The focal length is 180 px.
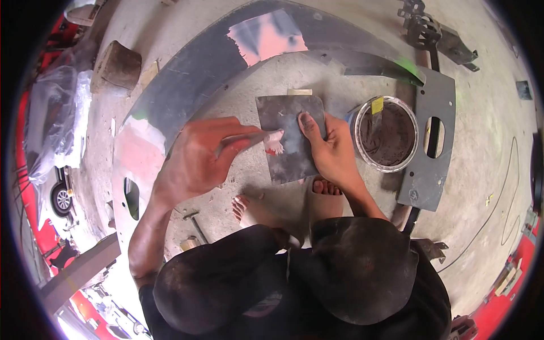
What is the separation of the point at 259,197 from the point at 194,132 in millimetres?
453

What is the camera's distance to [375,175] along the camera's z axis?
528 millimetres

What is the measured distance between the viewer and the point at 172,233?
0.784 metres

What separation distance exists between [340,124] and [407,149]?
10.37 inches

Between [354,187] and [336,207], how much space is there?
29.4 centimetres

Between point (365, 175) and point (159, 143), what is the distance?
592 millimetres

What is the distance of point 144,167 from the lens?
0.347 metres

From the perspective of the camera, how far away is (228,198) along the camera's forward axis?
25.22 inches

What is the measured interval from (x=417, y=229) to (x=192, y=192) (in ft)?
2.626

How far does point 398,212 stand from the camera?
53.6 cm

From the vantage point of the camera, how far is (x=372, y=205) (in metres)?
0.257

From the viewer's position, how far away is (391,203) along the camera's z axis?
52.7cm

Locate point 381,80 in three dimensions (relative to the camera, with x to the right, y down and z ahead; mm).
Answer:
(349, -309, 442)

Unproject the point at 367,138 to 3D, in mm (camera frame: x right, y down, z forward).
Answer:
(287, -111, 494)

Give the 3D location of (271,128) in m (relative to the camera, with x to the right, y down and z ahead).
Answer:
(-0.009, -0.069, 0.259)

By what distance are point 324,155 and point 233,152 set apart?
11.6 cm

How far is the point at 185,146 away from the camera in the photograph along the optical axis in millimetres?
168

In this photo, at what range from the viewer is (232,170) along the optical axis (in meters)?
0.609
